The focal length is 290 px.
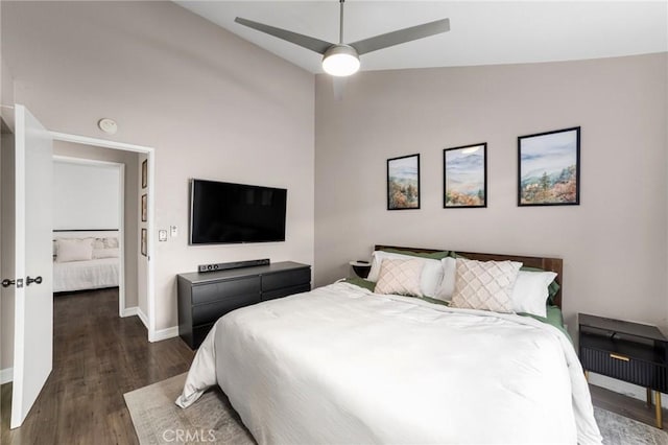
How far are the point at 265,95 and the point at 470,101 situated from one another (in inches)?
109

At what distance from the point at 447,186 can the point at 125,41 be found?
3806 millimetres

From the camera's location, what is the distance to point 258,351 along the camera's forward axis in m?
1.75

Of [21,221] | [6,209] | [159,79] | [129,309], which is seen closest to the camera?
[21,221]

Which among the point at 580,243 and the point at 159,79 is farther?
the point at 159,79

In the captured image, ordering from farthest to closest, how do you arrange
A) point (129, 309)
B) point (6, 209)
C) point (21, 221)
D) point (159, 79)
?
point (129, 309) > point (159, 79) > point (6, 209) > point (21, 221)

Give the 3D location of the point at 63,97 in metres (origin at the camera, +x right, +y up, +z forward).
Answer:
(-2.49, 1.15, 2.68)

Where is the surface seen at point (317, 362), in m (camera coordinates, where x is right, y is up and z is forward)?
(-0.08, -0.70, 1.46)

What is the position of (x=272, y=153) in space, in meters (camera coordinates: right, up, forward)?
(-0.92, 1.05, 4.39)

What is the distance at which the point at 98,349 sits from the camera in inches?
120

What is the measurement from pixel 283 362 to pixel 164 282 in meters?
2.45

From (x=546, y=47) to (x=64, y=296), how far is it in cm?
771

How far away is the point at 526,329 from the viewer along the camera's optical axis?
6.35 ft

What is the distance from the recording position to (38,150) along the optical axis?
223cm

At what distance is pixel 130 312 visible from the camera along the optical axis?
4.18m

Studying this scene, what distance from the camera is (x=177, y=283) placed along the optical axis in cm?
343

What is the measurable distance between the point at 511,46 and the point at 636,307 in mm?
2456

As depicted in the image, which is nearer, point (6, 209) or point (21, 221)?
point (21, 221)

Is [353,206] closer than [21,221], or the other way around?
[21,221]

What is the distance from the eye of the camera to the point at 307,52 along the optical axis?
4098mm

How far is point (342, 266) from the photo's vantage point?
14.6 feet

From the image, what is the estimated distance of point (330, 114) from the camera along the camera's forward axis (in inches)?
182

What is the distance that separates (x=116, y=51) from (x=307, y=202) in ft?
9.65
